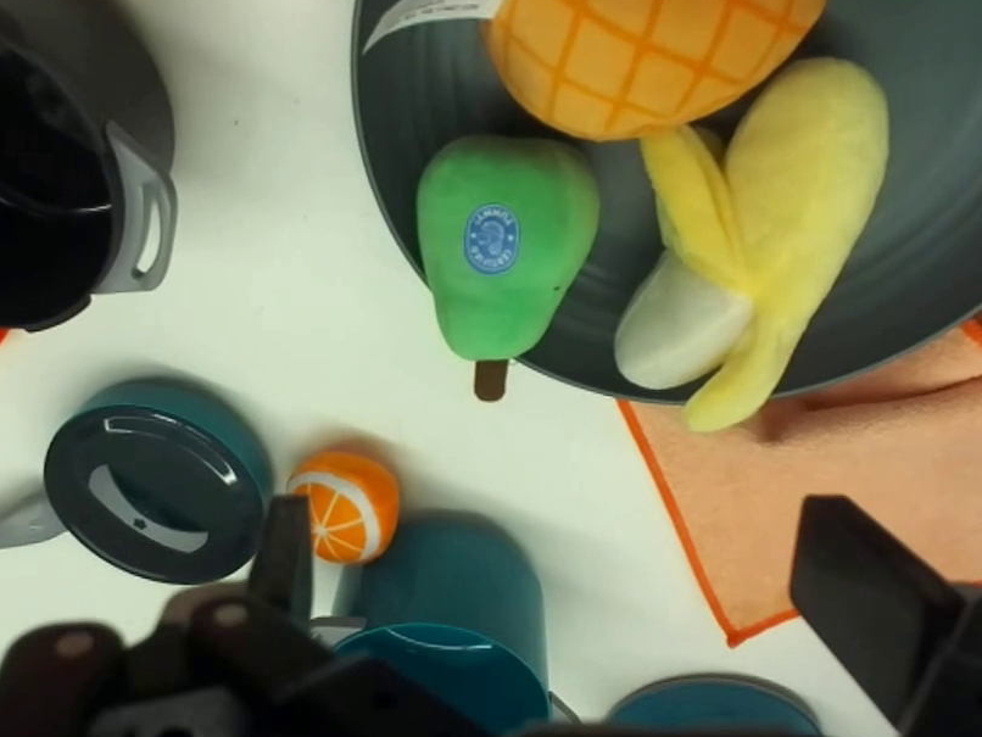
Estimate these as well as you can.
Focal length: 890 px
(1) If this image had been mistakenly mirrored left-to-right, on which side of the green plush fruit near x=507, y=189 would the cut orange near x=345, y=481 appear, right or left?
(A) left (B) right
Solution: B
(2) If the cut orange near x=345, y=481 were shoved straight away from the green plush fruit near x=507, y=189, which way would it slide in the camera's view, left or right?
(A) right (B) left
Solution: B
